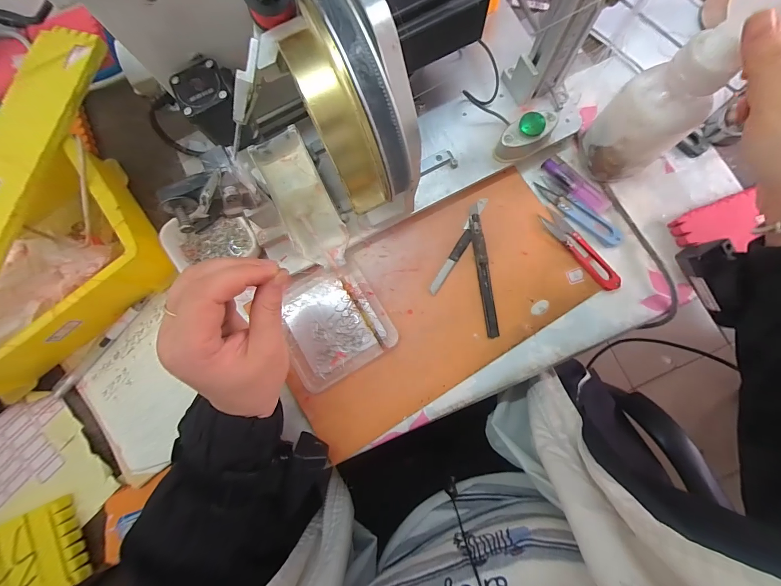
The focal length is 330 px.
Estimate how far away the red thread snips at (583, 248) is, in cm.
33.5
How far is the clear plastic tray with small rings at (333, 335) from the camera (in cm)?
33.2
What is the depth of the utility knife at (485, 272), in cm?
33.8
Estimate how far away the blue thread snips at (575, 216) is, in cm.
34.0
